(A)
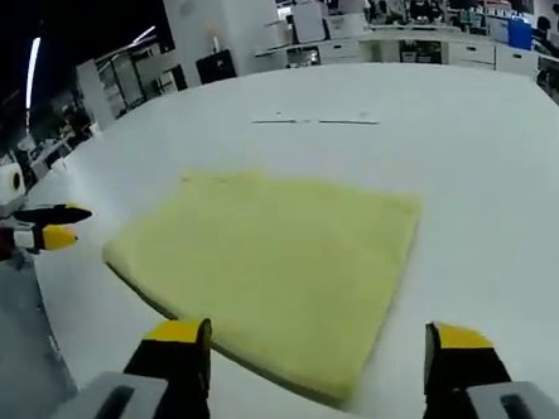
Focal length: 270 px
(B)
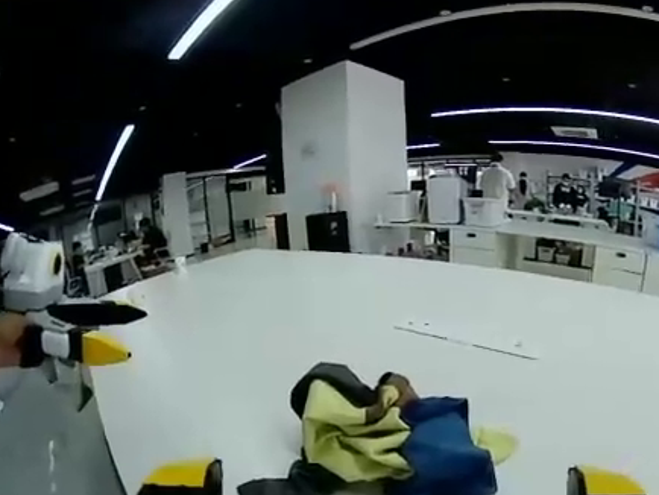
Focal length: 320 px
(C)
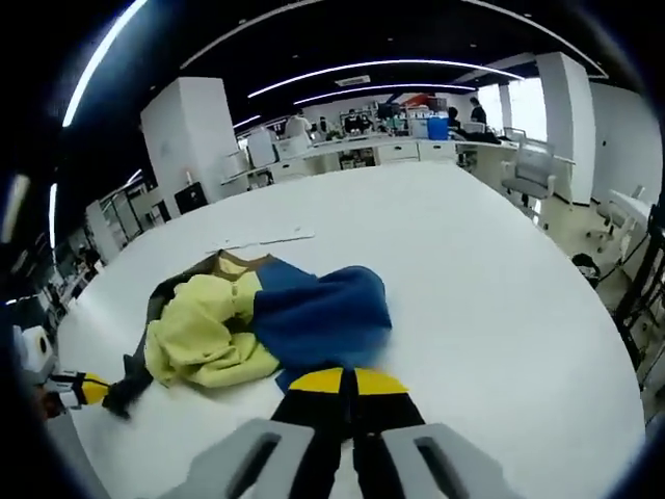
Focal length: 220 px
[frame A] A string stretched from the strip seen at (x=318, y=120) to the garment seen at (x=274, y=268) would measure 351 millimetres.
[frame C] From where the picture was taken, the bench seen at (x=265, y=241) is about 430 millimetres away.
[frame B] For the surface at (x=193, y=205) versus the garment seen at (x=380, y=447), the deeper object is the surface at (x=193, y=205).
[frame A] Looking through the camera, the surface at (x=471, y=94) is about 477 millimetres away.
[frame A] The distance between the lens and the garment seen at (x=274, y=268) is 248 millimetres.
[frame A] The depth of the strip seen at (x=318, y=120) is 500 millimetres.
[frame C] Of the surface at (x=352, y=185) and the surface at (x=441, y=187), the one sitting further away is the surface at (x=352, y=185).
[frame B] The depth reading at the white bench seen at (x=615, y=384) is 304 millimetres.
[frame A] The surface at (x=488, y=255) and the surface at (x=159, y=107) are 1454 millimetres apart.
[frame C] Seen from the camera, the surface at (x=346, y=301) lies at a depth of 194 millimetres.
